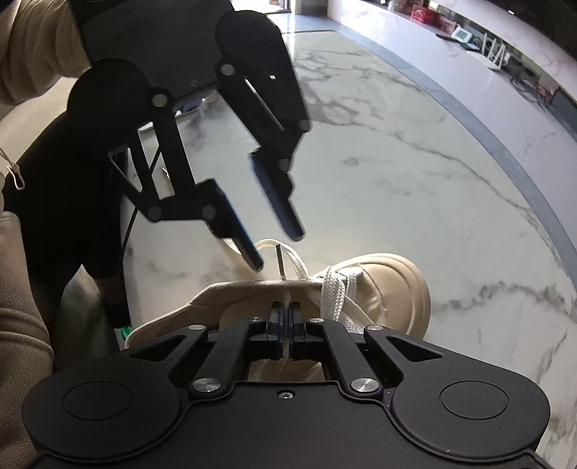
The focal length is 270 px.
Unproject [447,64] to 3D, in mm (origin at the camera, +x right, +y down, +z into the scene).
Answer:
(911, -1010, 1072)

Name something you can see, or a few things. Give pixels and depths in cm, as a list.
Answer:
- beige shoe (392, 288): 18.2 cm

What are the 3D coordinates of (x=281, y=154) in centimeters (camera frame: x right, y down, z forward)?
(-0.3, -4.7, 13.9)

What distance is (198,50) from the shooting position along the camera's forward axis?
104 mm

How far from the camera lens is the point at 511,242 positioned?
0.886 feet

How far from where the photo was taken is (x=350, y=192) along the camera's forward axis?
0.984 feet

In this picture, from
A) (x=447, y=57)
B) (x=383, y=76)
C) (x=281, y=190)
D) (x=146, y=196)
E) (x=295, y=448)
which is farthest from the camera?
(x=447, y=57)

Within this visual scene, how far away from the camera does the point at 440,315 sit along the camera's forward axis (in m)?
0.230

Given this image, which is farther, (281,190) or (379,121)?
(379,121)

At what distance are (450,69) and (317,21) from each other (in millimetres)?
1369

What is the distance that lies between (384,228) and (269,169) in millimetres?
180

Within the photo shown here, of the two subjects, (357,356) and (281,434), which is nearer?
(281,434)

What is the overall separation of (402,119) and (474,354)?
1.169 feet

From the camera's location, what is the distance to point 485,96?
37.41 inches

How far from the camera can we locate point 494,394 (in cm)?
4.0

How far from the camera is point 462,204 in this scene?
0.297 meters

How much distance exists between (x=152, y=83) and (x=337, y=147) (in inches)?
10.82

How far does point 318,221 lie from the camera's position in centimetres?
28.0
